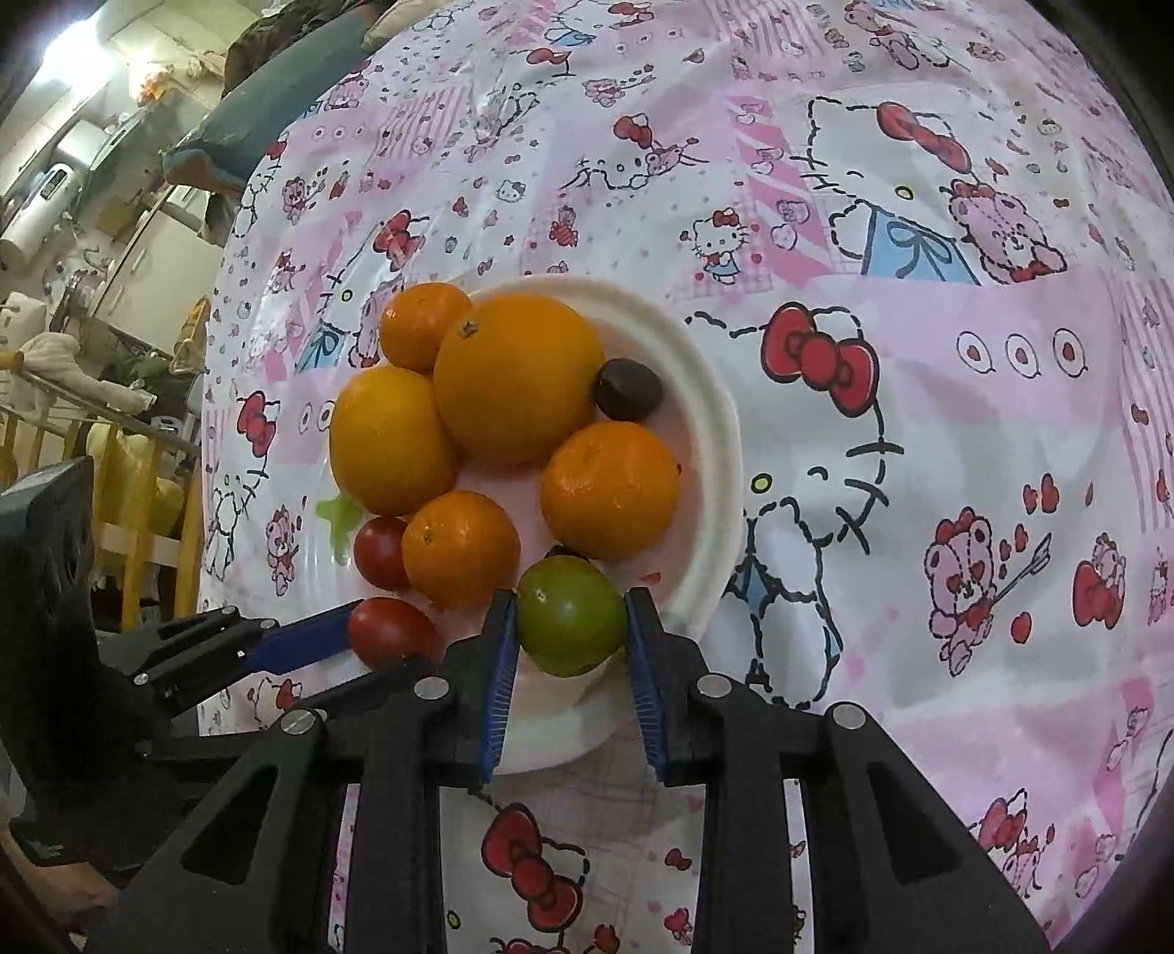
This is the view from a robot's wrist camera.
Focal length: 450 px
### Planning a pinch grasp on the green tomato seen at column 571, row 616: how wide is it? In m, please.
Around 0.029 meters across.

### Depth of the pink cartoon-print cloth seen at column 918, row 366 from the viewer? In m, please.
Somewhere near 0.108 meters.

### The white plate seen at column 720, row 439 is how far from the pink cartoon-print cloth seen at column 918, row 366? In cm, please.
It comes to 7.3 centimeters.

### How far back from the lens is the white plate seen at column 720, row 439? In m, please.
It's 0.126 meters away.

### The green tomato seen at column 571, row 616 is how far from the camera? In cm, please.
Approximately 10.9 centimeters.

